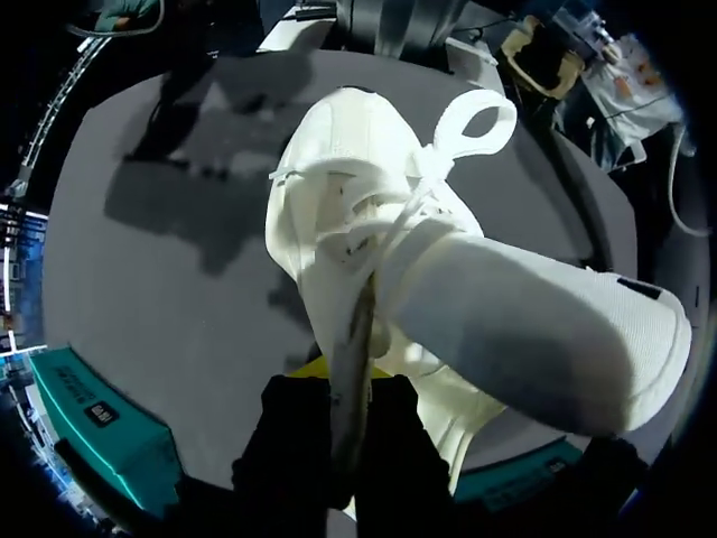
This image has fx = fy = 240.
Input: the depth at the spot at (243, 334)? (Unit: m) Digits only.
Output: 0.231
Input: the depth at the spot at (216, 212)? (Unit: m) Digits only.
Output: 0.234
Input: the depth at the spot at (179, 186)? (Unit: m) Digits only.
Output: 0.232
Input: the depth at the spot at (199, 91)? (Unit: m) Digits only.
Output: 0.237
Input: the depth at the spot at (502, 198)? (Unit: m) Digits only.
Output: 0.250
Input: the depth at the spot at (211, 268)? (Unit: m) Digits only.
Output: 0.231
